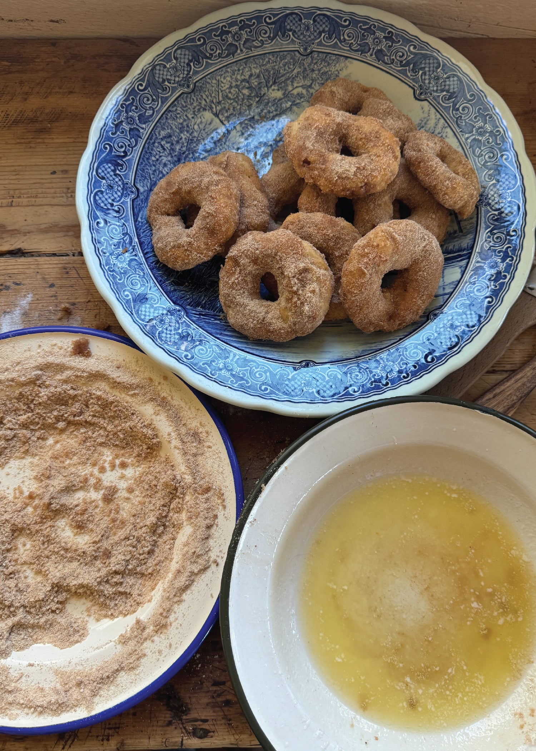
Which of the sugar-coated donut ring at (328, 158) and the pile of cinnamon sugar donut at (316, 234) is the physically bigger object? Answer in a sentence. That's the pile of cinnamon sugar donut.
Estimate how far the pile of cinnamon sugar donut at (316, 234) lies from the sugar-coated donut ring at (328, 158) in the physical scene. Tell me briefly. Approximately 47 mm.
